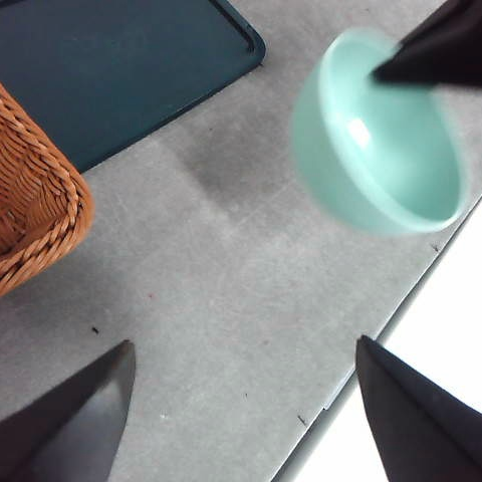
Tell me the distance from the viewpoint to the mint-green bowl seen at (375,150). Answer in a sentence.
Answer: In this image, the depth of the mint-green bowl is roughly 32.0cm.
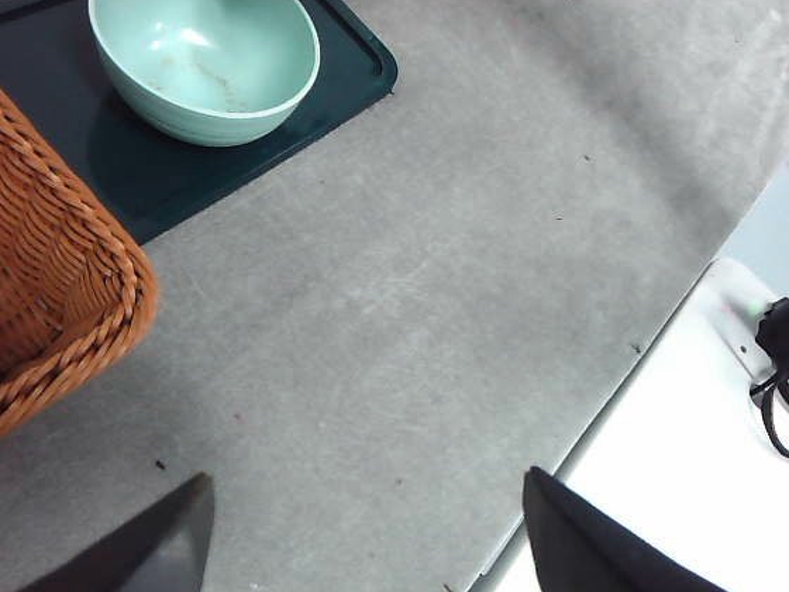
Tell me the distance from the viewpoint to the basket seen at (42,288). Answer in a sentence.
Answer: In this image, the depth of the basket is roughly 29.9cm.
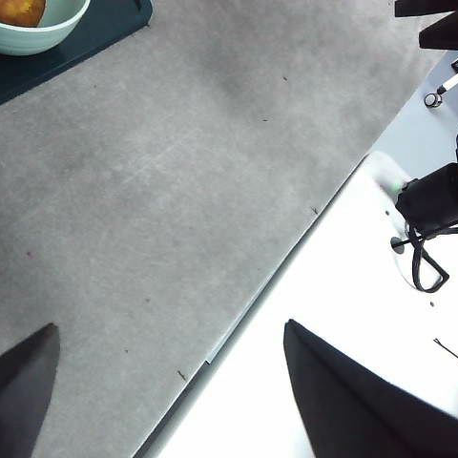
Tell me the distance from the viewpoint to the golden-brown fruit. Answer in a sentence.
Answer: In this image, the depth of the golden-brown fruit is roughly 32.7cm.
